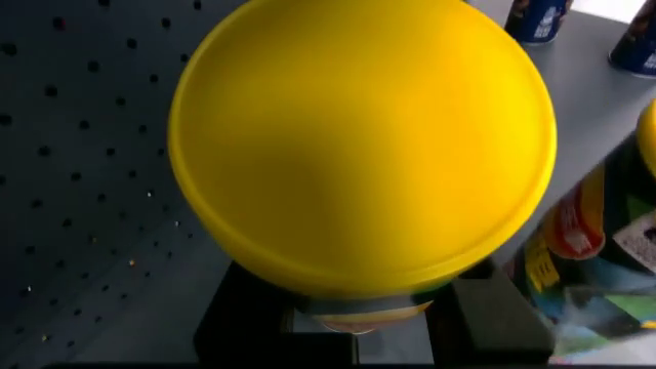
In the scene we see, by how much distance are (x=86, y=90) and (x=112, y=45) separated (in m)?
0.034

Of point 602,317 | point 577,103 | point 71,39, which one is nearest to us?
point 602,317

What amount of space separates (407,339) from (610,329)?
14.1cm

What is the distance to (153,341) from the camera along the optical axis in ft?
0.939

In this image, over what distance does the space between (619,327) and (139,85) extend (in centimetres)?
31.0

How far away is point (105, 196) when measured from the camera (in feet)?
0.849

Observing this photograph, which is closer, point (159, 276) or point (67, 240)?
point (67, 240)

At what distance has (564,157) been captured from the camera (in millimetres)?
337

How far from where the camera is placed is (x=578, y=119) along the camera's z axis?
36.3cm

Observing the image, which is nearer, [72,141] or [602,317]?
[602,317]

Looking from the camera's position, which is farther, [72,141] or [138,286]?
[138,286]

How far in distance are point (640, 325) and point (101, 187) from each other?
327 mm

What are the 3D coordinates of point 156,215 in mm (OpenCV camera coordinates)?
(-154, 21, 300)

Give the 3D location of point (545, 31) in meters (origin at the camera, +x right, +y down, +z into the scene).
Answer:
(0.276, -0.204, 0.418)

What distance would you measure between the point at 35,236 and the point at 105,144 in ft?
0.260

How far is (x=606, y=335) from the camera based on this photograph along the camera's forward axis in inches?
6.03

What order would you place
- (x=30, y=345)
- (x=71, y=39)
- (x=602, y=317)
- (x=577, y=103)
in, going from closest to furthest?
1. (x=602, y=317)
2. (x=71, y=39)
3. (x=30, y=345)
4. (x=577, y=103)

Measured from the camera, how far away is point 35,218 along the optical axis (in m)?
0.228

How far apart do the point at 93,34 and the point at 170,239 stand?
18.5 centimetres

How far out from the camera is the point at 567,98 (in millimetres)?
383

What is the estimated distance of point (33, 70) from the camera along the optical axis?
193 millimetres

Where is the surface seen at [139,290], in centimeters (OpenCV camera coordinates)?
(-17.7, 9.3, 31.5)

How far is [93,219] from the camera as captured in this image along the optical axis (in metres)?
0.260
